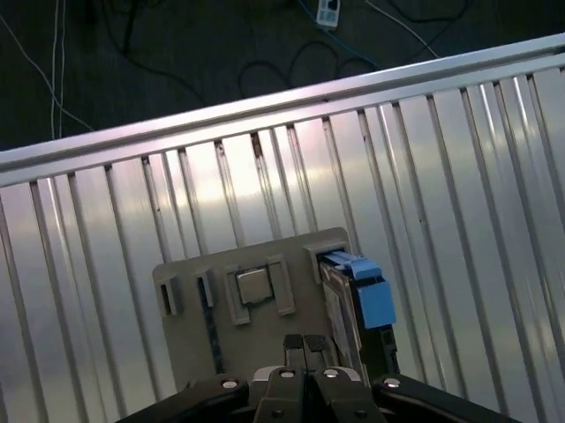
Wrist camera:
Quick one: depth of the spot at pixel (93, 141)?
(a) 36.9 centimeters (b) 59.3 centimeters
(a) 36.9 centimeters
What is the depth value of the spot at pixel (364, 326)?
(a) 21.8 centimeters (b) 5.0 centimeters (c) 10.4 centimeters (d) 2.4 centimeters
(a) 21.8 centimeters
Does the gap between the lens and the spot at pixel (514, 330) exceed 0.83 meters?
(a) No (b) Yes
(a) No
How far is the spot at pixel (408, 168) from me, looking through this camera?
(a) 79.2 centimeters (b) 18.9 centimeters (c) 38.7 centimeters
(c) 38.7 centimeters
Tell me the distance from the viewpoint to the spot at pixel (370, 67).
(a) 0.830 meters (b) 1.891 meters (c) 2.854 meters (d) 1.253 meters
(d) 1.253 meters
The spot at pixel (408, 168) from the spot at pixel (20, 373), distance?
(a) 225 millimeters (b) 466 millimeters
(b) 466 millimeters
